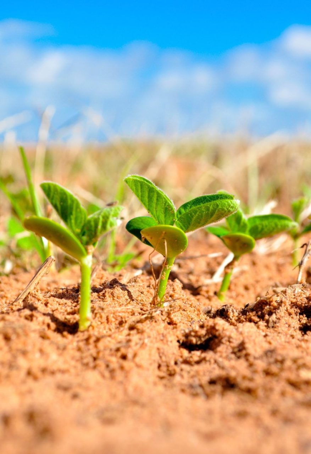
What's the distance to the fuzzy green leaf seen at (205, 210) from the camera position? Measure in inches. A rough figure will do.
about 9 inches
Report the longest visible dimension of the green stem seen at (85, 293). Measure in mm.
about 27 millimeters
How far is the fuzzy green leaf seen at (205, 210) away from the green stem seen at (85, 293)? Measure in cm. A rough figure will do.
about 6 centimeters
